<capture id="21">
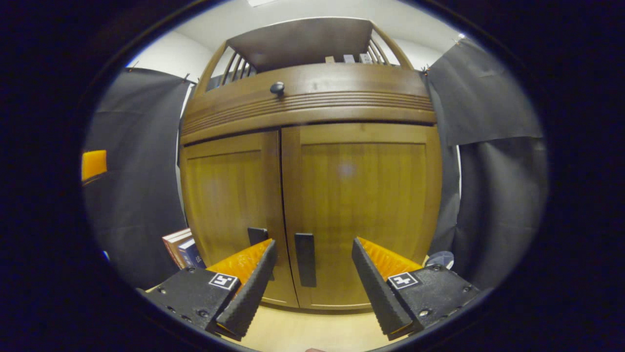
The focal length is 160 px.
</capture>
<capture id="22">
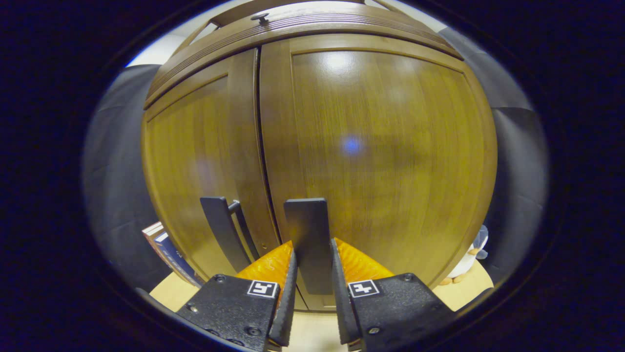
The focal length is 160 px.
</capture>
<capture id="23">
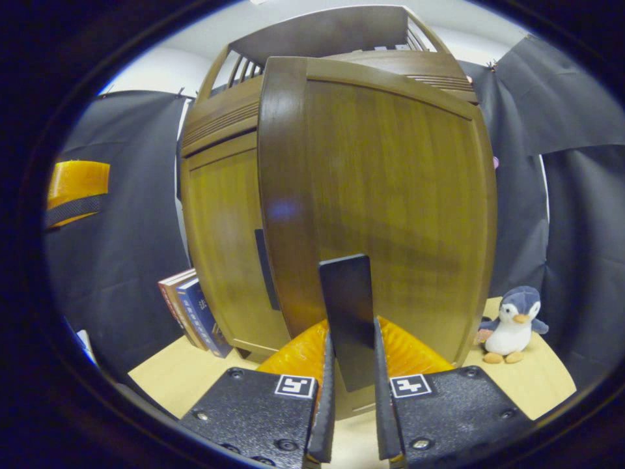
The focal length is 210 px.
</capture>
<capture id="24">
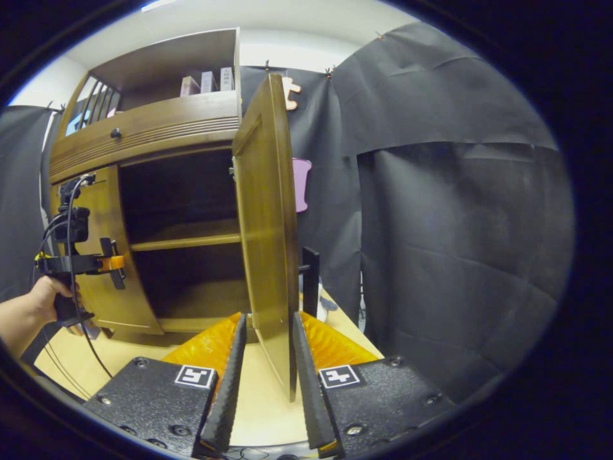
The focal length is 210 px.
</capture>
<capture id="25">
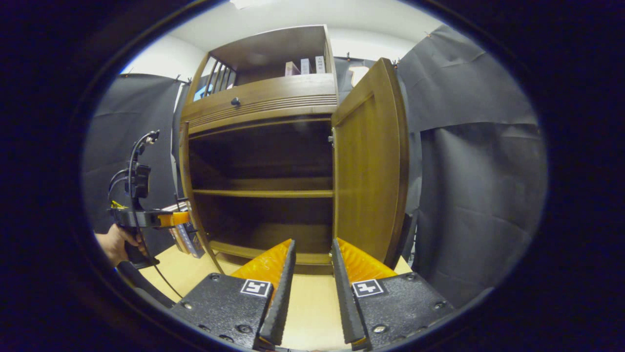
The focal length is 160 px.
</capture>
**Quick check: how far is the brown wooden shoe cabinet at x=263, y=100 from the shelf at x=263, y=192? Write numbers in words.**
Twenty-nine centimetres.

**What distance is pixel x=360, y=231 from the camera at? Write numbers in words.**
Twenty-one centimetres.

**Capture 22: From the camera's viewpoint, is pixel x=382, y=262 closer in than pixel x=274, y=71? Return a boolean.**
False

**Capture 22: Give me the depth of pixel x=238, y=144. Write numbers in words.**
Thirteen centimetres.

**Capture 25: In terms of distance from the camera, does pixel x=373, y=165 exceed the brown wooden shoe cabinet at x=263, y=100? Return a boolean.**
False

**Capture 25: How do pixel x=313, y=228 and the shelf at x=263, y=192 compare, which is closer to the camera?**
The shelf at x=263, y=192.

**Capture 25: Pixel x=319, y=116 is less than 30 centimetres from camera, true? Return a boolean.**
False

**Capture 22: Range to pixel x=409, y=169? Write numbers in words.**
Twelve centimetres.

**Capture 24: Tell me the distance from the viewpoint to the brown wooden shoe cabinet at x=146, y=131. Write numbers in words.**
Twenty-eight centimetres.

